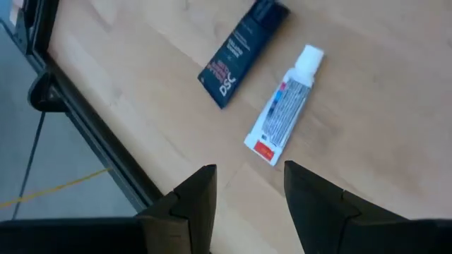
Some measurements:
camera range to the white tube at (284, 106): 18.4 centimeters
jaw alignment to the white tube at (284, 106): 3.5 centimeters to the right, then 1.0 centimeters up
